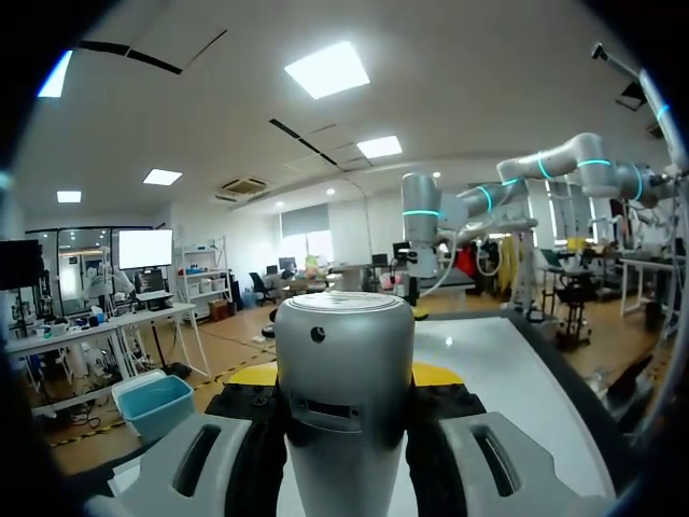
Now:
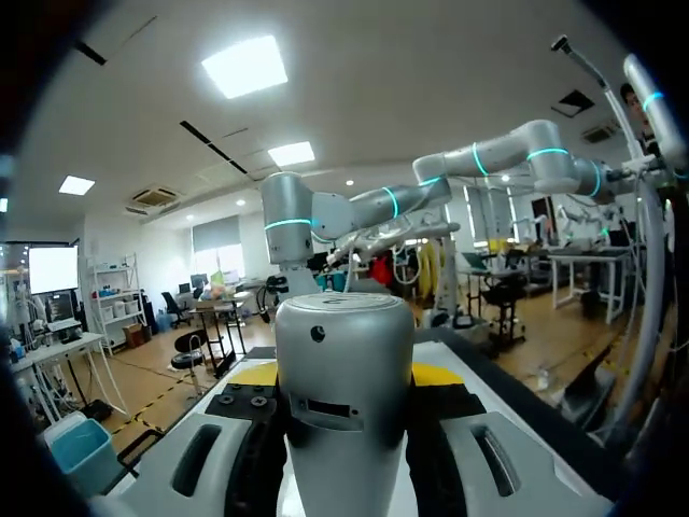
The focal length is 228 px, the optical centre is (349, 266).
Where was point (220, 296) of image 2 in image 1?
[314, 276]
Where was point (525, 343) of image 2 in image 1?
[589, 346]
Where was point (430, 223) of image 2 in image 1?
[511, 218]
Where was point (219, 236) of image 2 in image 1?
[308, 222]
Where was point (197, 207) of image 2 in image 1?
[286, 195]
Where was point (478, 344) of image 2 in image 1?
[547, 340]
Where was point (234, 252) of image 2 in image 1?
[323, 238]
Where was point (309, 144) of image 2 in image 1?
[396, 139]
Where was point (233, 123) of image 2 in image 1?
[321, 120]
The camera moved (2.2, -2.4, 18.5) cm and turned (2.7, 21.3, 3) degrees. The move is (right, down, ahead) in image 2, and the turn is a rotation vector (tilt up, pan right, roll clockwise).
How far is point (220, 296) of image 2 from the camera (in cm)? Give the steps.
Same point in image 1: (314, 276)
Lens distortion: too large to triangulate
Depth ≈ 197.0 cm
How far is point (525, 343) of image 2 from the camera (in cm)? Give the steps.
Same point in image 1: (589, 346)
Lens distortion: too large to triangulate
Depth ≈ 164.2 cm
